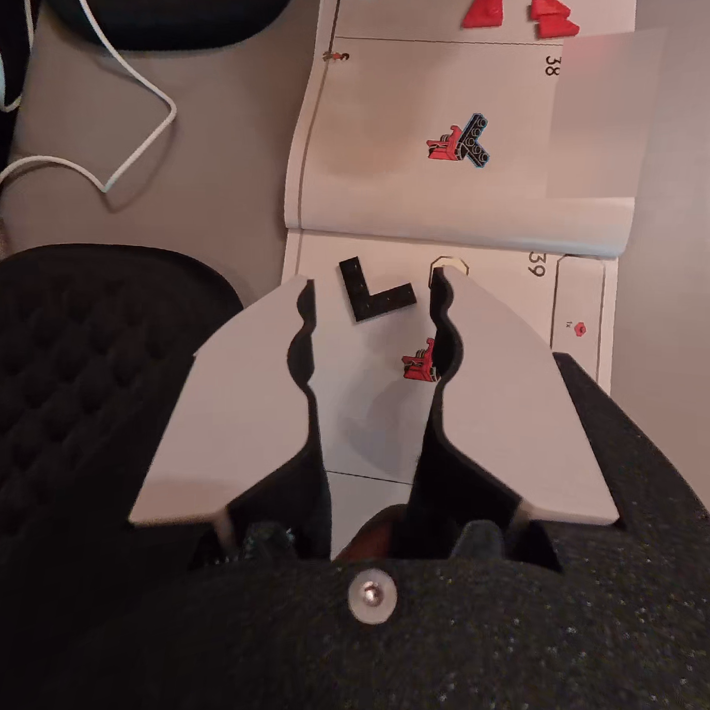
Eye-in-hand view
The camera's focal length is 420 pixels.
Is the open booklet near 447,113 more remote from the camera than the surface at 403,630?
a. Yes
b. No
a

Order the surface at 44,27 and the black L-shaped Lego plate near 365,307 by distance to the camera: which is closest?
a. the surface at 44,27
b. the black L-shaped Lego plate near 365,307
b

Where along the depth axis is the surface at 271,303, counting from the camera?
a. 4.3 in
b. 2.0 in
a

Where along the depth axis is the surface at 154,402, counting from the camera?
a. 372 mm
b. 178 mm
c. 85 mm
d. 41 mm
c

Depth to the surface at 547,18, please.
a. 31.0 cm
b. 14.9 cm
b

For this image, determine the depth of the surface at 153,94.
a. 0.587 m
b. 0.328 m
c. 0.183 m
c

